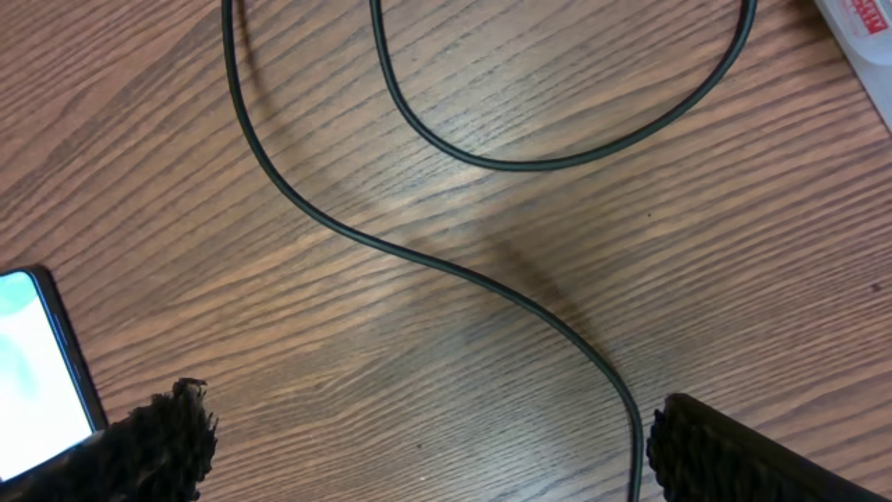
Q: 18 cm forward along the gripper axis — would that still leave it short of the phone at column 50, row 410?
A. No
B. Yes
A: A
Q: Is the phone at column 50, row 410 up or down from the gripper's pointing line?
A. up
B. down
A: B
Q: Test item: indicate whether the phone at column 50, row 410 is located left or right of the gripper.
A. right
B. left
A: B
